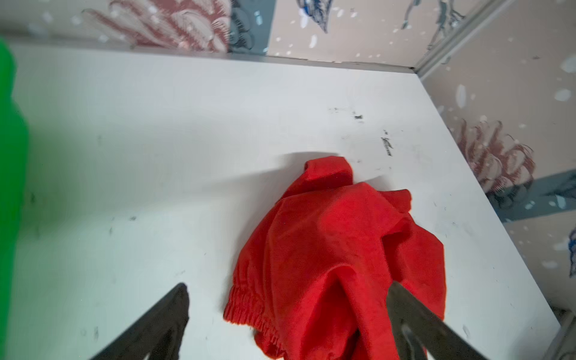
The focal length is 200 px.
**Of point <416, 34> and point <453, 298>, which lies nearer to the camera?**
Point <453, 298>

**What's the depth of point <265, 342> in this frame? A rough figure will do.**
24 cm

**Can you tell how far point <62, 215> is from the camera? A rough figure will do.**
23 cm

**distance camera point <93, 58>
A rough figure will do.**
31 cm

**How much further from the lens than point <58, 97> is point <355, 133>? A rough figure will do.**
18 cm

